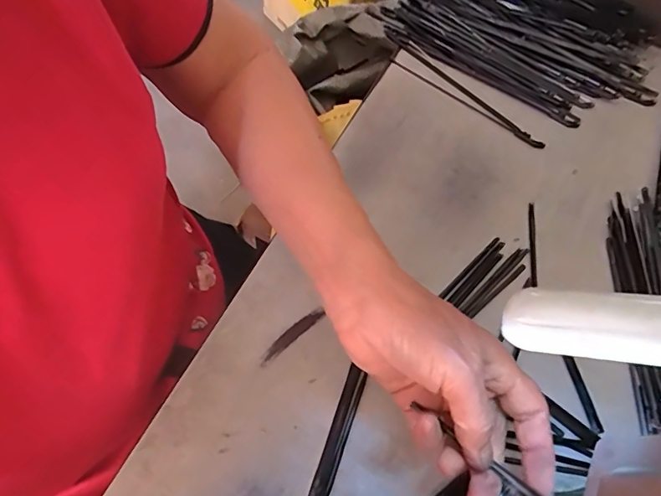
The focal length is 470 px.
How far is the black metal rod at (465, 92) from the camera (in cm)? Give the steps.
Edges: (400, 44), (541, 148)
Physical span ≈ 15.9 cm
Span in the image = √((541 - 400)² + (148 - 44)²) = 175 px
Distance from the camera = focal length · physical span / span in the image = 470 · 15.9 / 175 = 42.7 cm
